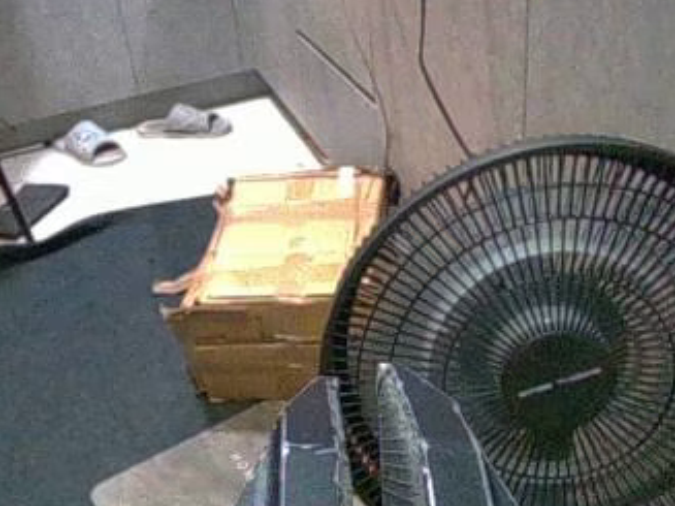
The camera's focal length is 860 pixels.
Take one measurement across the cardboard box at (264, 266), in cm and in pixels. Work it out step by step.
Physical span ≈ 40.1 cm
Edge pixels: (211, 397), (302, 173)
Span in pixels = √((302 − 211)² + (397 − 173)²) = 242 px
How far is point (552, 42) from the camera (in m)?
0.82
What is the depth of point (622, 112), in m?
0.74
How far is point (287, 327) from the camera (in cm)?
121.0
